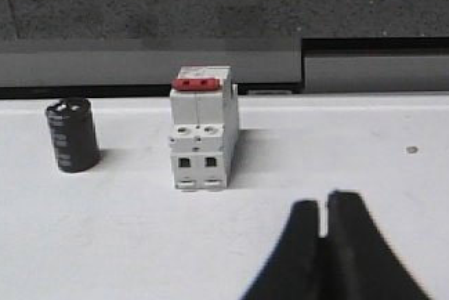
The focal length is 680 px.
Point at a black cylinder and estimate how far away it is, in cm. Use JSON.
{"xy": [71, 126], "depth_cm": 47.2}
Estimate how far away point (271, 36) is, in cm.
54.9
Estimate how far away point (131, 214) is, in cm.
44.2
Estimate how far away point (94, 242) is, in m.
0.42
